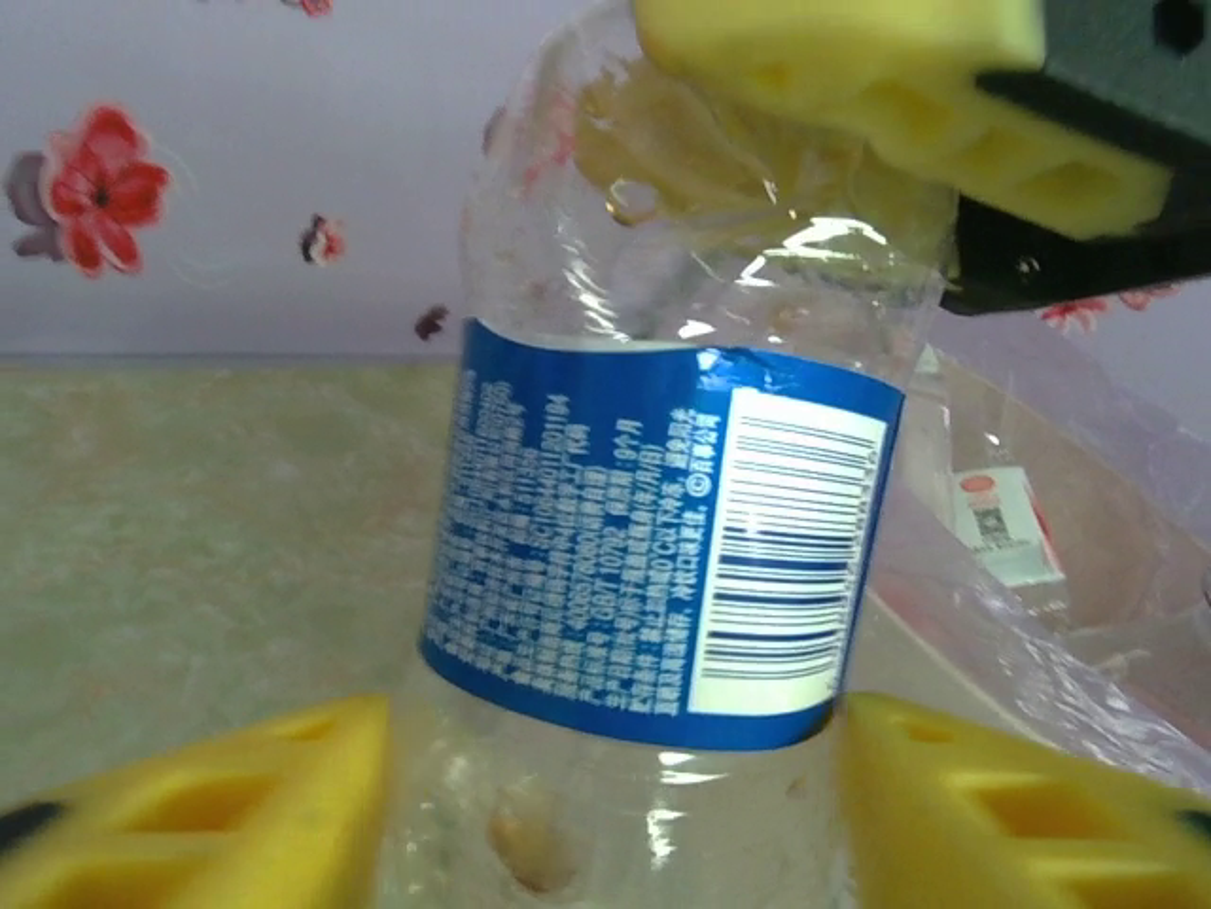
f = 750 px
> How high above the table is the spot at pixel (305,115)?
~19.1 centimeters
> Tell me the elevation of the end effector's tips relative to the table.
~31.0 centimeters
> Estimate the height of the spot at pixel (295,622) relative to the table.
~0.0 centimeters
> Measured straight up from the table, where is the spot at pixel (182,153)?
~14.8 centimeters
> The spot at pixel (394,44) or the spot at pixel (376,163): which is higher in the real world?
the spot at pixel (394,44)
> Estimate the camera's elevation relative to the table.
~38.1 centimeters
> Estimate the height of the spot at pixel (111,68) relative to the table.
~19.2 centimeters
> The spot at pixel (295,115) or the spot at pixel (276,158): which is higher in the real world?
the spot at pixel (295,115)
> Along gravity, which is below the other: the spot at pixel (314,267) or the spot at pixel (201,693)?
the spot at pixel (201,693)
